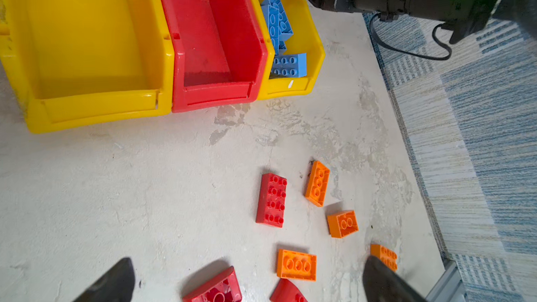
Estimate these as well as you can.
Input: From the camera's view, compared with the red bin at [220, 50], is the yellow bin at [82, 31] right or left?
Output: Left.
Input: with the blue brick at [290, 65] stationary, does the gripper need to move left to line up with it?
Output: No.
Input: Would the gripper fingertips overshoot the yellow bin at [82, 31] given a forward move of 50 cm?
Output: Yes.
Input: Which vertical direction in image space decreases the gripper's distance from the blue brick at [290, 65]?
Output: Up.
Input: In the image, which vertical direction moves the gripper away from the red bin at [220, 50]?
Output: Down.
